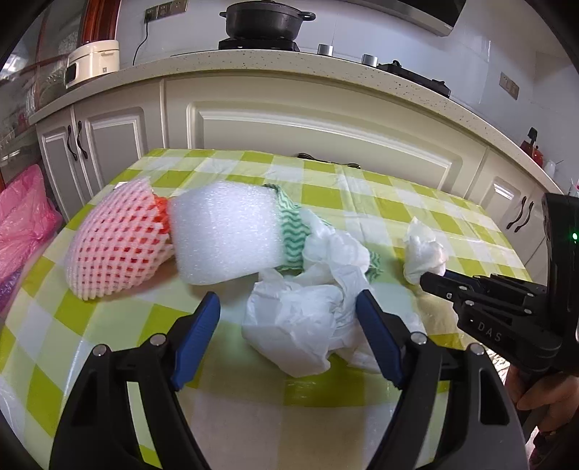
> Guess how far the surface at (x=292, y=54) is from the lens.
The photo places the surface at (x=292, y=54) at a depth of 27.7 cm.
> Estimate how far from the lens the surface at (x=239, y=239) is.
The distance between the camera and the surface at (x=239, y=239) comes out to 13.3 cm.
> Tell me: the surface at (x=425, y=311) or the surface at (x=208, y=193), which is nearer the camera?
Of the two, the surface at (x=425, y=311) and the surface at (x=208, y=193), the one nearest the camera is the surface at (x=208, y=193).
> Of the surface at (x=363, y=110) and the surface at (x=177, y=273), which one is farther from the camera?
Out of the surface at (x=177, y=273) and the surface at (x=363, y=110), the one further from the camera is the surface at (x=363, y=110).
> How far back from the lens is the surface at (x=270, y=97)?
The surface at (x=270, y=97) is at a depth of 35.7 cm.
